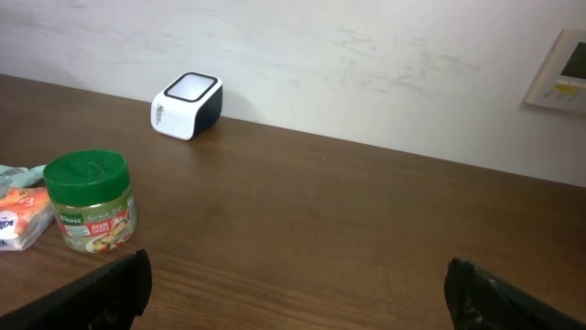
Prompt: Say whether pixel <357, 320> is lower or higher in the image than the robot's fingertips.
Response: lower

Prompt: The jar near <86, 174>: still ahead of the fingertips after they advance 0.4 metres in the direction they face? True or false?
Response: false

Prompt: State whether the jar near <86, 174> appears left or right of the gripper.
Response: left

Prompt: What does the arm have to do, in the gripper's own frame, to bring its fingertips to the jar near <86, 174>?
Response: left: 0.186 metres, down: 0.049 metres, forward: 0.166 metres

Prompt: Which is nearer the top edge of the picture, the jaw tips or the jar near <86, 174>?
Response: the jar near <86, 174>

